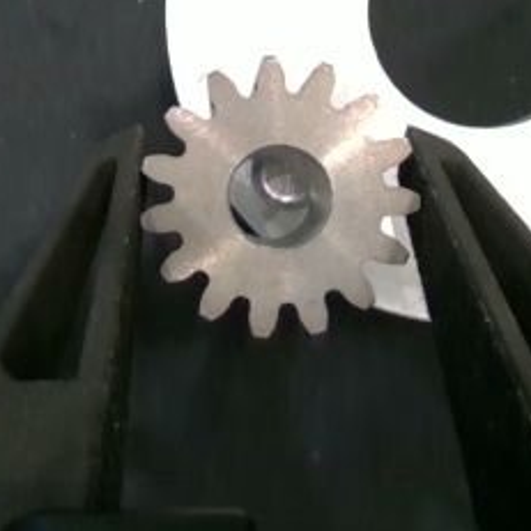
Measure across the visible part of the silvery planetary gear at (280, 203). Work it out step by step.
Real span ≈ 3.4 cm
Endpoints: (280, 70), (280, 306)
Apparent span = 306 - 70 = 236 px
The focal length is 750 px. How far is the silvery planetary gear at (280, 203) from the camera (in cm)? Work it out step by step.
Distance from the camera = focal length · real span / apparent span = 750 · 3.4 / 236 = 10.8 cm
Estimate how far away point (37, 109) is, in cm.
17.5
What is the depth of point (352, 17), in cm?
16.3
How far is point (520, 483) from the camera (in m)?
0.07
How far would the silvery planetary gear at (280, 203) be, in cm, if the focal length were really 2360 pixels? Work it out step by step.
Distance from the camera = focal length · real span / apparent span = 2360 · 3.4 / 236 = 34.0 cm
